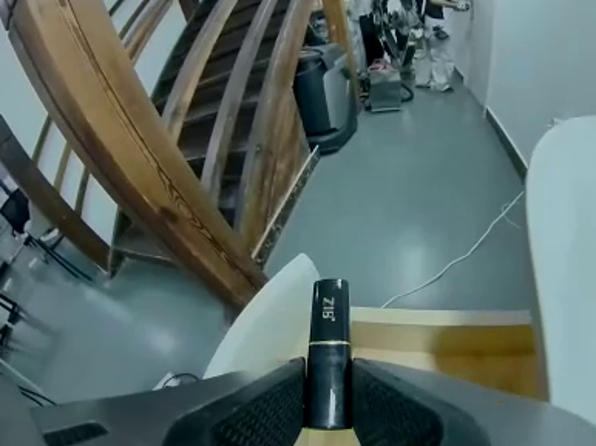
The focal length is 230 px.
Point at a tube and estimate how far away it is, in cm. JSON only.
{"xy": [328, 349], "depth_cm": 10.9}
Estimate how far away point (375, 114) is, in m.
1.952
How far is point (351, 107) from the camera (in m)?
1.631
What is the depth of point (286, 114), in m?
1.171
